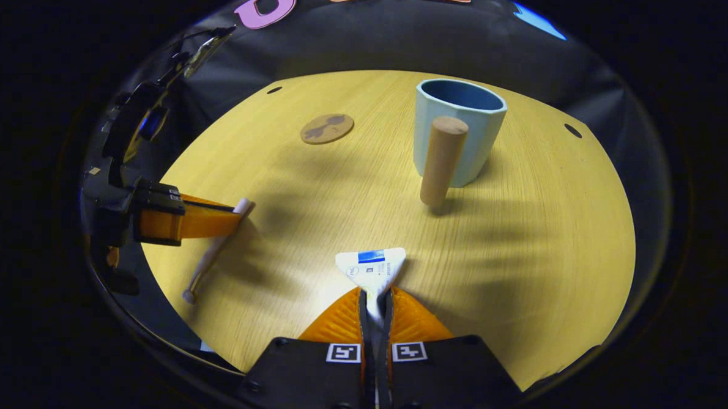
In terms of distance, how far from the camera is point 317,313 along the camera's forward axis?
0.134m

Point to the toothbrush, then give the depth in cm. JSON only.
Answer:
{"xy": [213, 257], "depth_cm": 17.5}

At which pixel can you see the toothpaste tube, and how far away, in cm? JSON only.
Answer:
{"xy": [371, 265], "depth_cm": 12.9}

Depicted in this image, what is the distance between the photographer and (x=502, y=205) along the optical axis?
161mm

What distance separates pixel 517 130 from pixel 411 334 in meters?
0.343

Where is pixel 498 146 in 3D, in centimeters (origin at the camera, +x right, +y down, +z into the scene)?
(17.8, -9.1, 20.7)

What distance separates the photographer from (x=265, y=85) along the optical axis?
0.575 metres

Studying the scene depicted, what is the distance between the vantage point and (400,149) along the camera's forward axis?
22.2 centimetres

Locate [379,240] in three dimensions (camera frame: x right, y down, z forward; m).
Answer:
(0.013, 0.035, 0.164)

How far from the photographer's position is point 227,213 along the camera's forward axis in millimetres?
177

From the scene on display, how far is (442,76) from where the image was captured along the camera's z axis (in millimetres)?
385

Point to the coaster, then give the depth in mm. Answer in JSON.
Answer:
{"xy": [326, 129], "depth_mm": 263}

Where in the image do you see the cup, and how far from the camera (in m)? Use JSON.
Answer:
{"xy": [466, 131], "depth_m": 0.092}

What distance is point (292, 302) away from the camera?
142mm

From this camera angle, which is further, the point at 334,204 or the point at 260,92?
the point at 260,92

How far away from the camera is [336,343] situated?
0.207 ft

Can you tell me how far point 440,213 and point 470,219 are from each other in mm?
30

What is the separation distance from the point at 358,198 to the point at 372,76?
1.403 feet

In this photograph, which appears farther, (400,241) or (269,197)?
(269,197)

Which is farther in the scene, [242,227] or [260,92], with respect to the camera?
[260,92]

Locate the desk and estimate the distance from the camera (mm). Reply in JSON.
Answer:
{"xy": [533, 241], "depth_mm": 133}

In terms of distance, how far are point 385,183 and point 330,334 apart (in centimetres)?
16.1
